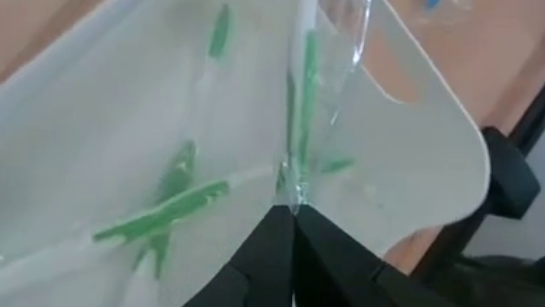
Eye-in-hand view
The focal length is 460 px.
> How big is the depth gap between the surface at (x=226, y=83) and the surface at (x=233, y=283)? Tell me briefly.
14.3 centimeters, approximately.
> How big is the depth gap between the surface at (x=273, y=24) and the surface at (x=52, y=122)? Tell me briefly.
3.2 centimeters, approximately.
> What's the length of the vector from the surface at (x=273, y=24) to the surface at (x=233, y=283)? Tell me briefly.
About 16.9 centimeters apart.
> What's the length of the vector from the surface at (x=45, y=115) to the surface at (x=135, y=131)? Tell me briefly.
About 3.7 centimeters apart.
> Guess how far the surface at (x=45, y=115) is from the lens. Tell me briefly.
Close to 18.3 centimeters.
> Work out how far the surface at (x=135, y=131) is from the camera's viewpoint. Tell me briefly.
Somewhere near 19.6 centimeters.
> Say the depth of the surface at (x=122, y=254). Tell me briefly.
19.1 centimeters.
